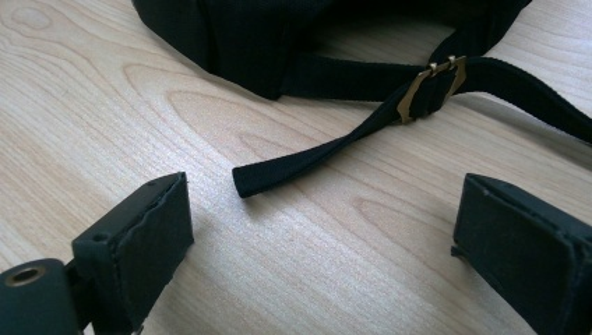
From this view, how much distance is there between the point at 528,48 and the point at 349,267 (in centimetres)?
13.3

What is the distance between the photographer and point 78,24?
150 mm

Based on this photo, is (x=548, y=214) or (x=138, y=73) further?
(x=138, y=73)

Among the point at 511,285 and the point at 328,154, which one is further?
the point at 328,154

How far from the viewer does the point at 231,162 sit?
11.3 cm

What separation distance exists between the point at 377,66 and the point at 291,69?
32mm

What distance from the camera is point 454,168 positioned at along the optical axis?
0.11 meters

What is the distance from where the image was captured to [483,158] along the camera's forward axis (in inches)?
4.44

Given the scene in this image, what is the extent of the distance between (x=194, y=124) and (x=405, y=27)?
110mm

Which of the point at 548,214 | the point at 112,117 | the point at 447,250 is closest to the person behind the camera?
the point at 548,214

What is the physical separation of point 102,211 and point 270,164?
0.06 metres

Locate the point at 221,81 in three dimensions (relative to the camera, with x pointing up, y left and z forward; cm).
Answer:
(3.8, 3.2, 13.2)

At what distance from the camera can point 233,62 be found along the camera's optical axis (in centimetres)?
12.2

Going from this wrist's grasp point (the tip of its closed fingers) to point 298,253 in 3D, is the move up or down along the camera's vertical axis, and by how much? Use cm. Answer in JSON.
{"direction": "down", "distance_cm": 1.9}

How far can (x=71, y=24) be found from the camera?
0.15 m

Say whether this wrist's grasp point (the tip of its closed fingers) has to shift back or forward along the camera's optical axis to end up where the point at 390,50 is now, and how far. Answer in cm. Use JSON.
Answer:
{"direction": "forward", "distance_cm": 2.7}

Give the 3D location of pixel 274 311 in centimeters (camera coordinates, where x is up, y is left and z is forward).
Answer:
(-4.3, 0.6, 9.0)

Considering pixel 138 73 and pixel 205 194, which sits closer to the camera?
pixel 205 194

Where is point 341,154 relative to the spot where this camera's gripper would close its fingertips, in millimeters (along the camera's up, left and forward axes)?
(14, -9, 2)

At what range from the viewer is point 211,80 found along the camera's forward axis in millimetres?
132

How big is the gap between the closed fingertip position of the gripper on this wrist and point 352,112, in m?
0.04

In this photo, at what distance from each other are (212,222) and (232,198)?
0.01m

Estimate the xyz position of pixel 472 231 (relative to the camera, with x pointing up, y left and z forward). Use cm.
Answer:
(-1.6, -4.7, 7.9)

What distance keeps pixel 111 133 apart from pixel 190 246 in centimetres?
6.0

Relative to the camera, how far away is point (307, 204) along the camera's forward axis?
10.5 centimetres

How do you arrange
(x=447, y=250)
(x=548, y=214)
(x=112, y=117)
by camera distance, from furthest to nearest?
(x=112, y=117) → (x=447, y=250) → (x=548, y=214)

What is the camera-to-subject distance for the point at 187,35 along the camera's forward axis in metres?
0.12
